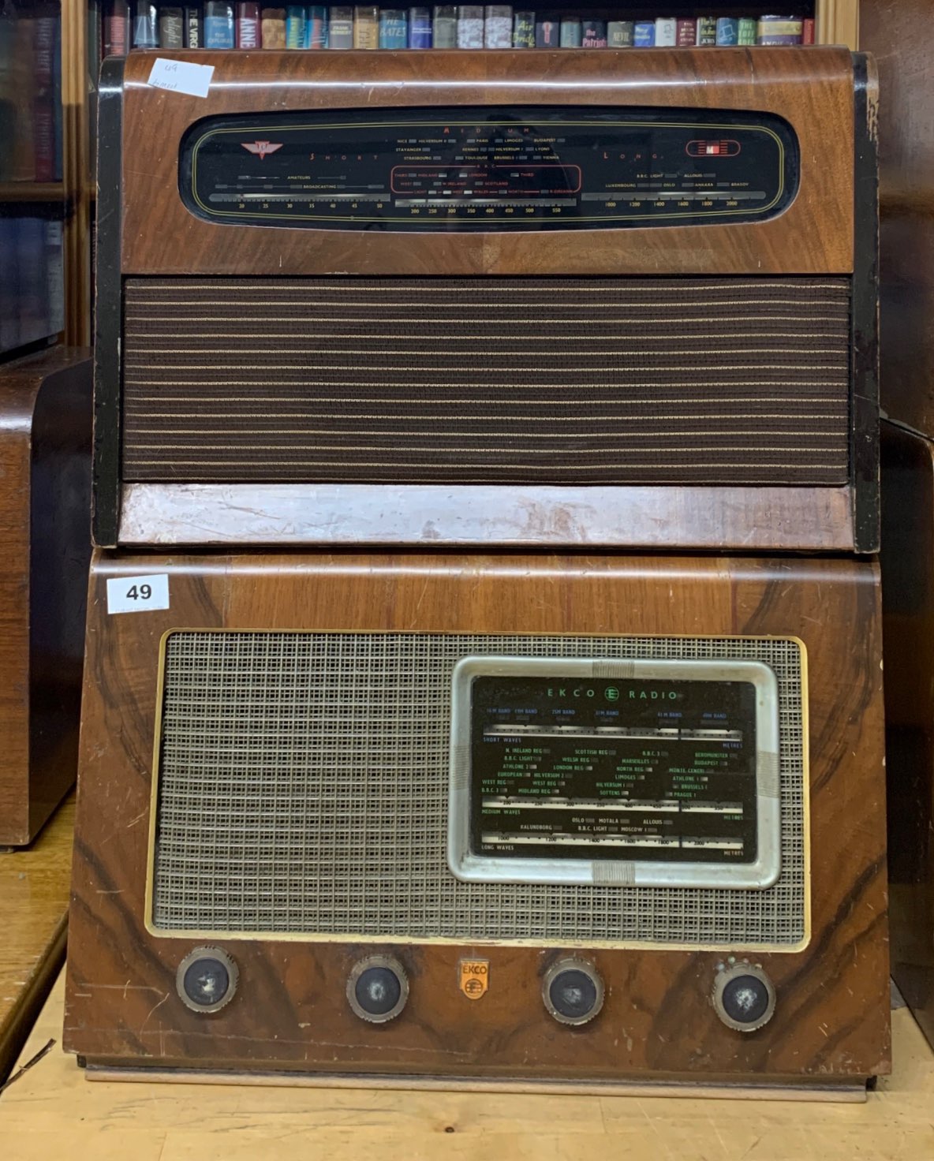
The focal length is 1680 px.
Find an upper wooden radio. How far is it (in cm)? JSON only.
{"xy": [489, 299], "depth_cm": 113.8}
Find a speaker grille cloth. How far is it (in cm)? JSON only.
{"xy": [483, 380], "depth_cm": 113.8}
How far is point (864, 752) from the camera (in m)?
1.118
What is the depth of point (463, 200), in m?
1.133
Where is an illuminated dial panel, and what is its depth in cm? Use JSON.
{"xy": [491, 166], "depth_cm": 113.0}
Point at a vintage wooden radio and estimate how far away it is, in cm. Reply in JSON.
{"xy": [483, 819], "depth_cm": 113.2}
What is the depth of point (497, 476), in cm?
114.4
